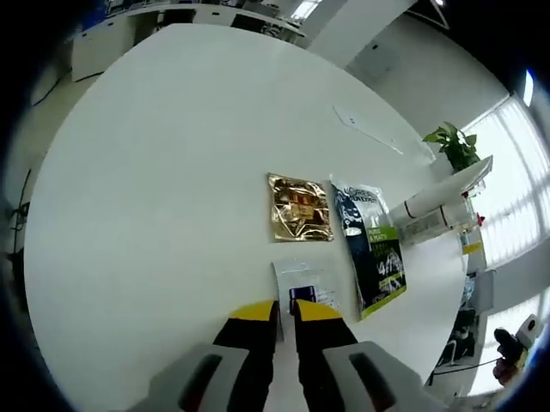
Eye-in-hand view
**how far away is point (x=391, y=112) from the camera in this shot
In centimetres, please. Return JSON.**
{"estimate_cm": 74.3}

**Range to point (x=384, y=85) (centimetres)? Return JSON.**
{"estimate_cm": 185.7}

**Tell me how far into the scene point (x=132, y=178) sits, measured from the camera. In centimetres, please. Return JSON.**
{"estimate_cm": 10.3}

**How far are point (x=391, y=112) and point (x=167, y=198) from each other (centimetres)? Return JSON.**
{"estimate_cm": 108.7}

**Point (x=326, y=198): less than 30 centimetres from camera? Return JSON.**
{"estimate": true}

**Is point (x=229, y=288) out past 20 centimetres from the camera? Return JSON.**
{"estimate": false}

